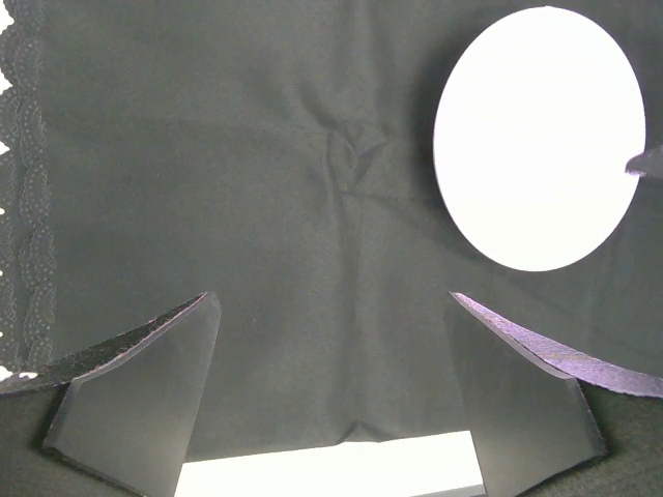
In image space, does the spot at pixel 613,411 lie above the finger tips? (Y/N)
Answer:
N.
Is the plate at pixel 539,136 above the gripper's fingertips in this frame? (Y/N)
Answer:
Y.
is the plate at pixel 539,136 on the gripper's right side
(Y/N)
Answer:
Y
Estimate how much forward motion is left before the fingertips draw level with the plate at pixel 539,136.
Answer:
Approximately 21.3 centimetres.
